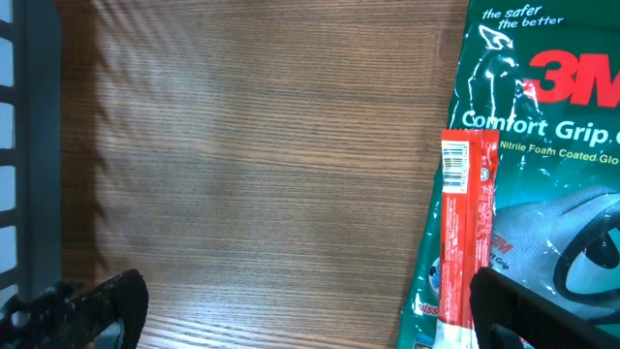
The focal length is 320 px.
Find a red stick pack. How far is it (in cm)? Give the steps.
Pixel: (470, 161)
Opposite edges: (441, 238), (490, 240)
Size in pixels = sqrt((490 - 441)^2 + (240 - 238)^2) = 49 px
Physical size: about 2.8 cm
Distance = focal length * physical size / size in pixels = 320 * 2.8 / 49 = 18.3 cm
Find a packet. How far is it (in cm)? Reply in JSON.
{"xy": [537, 85], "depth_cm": 18.0}
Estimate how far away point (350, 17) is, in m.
0.21
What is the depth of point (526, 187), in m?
0.19
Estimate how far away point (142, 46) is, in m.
0.23
